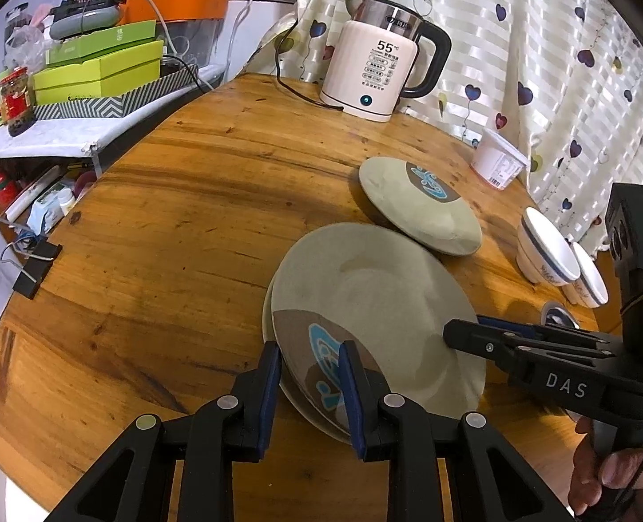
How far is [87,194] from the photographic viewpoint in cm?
17.9

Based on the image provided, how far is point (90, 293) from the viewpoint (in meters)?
0.131

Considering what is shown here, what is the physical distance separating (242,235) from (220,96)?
324 mm

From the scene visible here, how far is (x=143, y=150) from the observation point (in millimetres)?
233

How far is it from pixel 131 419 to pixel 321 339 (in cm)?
11.2

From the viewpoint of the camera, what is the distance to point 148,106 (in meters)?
0.322

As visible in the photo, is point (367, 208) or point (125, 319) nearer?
point (125, 319)

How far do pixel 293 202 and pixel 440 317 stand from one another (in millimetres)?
152

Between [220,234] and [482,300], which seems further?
[482,300]

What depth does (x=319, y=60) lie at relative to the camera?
1.685 ft

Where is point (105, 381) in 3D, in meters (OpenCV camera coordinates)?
(-0.119, 0.065, 0.104)

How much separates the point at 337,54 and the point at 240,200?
37.7 cm

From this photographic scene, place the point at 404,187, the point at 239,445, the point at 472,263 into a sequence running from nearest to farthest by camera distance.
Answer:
the point at 239,445, the point at 472,263, the point at 404,187

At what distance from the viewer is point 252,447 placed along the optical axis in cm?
6.0

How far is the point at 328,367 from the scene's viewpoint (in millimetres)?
122

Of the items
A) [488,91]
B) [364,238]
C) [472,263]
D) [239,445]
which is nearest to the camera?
[239,445]

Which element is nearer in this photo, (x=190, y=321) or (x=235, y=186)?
(x=190, y=321)

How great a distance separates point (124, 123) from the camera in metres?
0.279

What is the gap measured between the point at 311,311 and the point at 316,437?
6.9 cm

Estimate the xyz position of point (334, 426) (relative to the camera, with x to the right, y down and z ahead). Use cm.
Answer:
(0.7, 7.7, 11.0)

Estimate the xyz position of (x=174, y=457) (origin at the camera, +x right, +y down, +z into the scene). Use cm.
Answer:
(-4.3, 5.8, 5.6)

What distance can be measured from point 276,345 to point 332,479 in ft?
0.269

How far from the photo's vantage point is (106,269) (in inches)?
5.69
